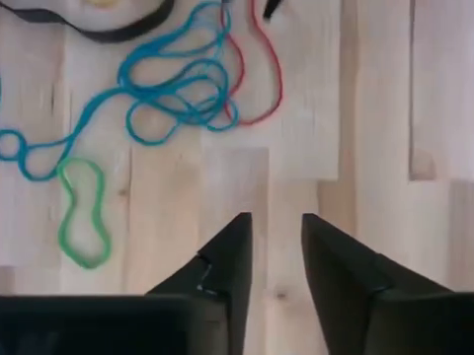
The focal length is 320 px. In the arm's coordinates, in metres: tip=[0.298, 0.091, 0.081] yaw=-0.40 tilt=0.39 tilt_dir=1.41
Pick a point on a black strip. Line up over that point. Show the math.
Black strip: at (34, 15)
Spot straight below the gripper: (283, 208)
Error right in the image ≈ -0.161 m
Error up in the image ≈ 0.125 m
Image right, in the arm's axes = (cos(yaw), sin(yaw)) = (cos(-0.40), sin(-0.40)) = (0.921, -0.389)
Image up, in the arm's axes = (-sin(yaw), cos(yaw)) = (0.389, 0.921)
Move = error right × image right + error up × image up = -0.161 × (0.921, -0.389) + 0.125 × (0.389, 0.921) = (-0.100, 0.178) m
Goal = tip + move = (0.298, 0.091) + (-0.100, 0.178) = (0.198, 0.269) m
Distance to move = √((-0.100)² + 0.178²) = 0.204 m
Lined up already (within 0.02 m)? 0.204 ≥ 0.02, so no
